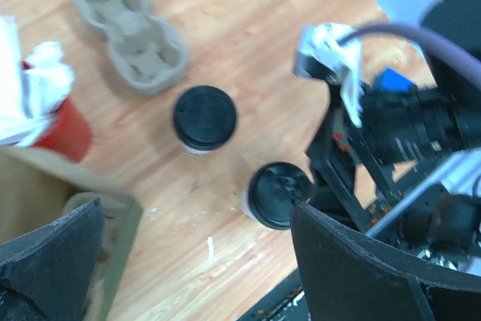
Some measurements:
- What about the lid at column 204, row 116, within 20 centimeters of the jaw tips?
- no
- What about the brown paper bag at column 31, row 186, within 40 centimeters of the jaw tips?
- yes
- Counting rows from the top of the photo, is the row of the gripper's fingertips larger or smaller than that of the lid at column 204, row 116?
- larger
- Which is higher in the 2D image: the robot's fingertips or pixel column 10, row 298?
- the robot's fingertips
